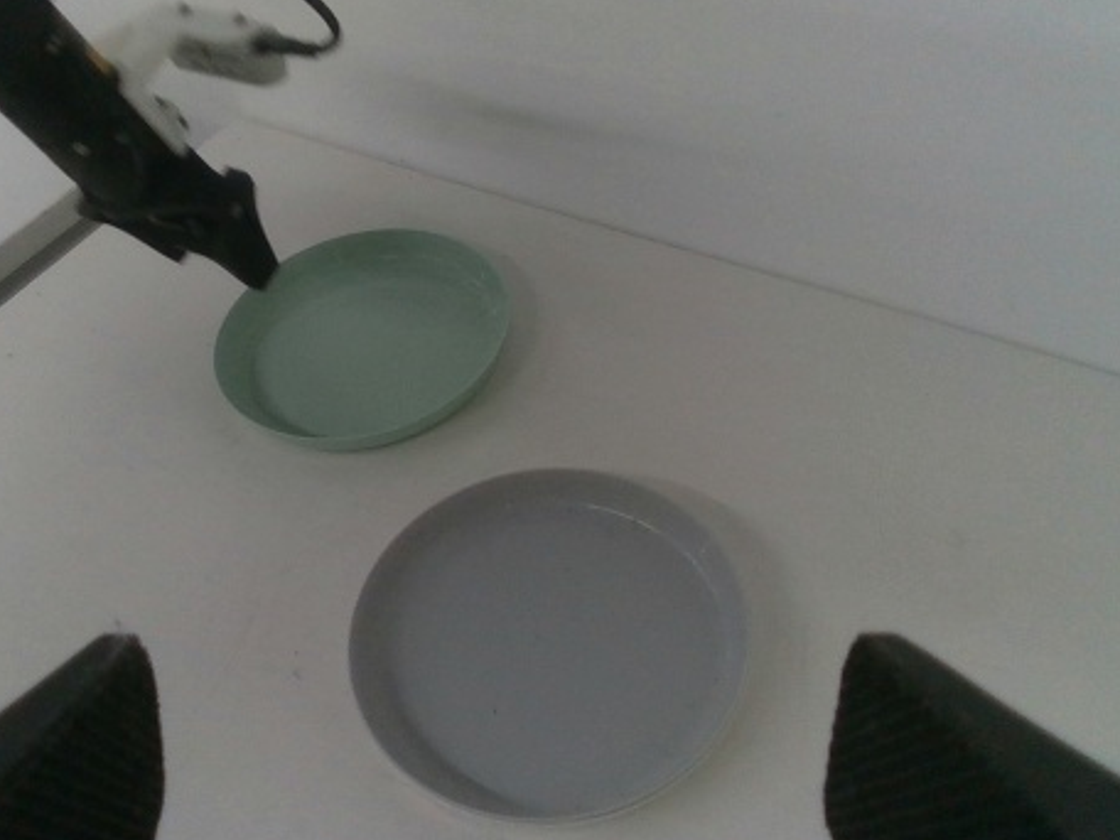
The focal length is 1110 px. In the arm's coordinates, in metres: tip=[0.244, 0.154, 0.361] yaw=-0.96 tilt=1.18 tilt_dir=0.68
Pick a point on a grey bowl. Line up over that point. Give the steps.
Grey bowl: pixel (548, 644)
Going straight down, the gripper lands: below the image
Error right in the image ≈ -0.012 m
Error up in the image ≈ 0.249 m
Image right, in the arm's axes = (cos(yaw), sin(yaw)) = (cos(-0.96), sin(-0.96)) = (0.574, -0.819)
Image up, in the arm's axes = (-sin(yaw), cos(yaw)) = (0.819, 0.574)
Move = error right × image right + error up × image up = -0.012 × (0.574, -0.819) + 0.249 × (0.819, 0.574) = (0.197, 0.153) m
Target = tip + move = (0.244, 0.154) + (0.197, 0.153) = (0.441, 0.307) m
Distance to move = √(0.197² + 0.153²) = 0.249 m
Already lined up (within 0.02 m)? 0.249 ≥ 0.02, so no
